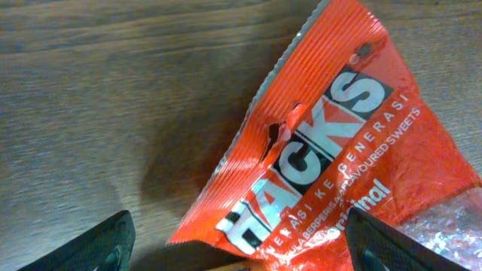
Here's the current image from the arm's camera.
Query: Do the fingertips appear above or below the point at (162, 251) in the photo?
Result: above
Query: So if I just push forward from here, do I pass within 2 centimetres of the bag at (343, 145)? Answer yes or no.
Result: no
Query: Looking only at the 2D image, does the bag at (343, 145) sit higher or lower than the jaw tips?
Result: higher
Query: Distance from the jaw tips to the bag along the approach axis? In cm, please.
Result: 0.8 centimetres
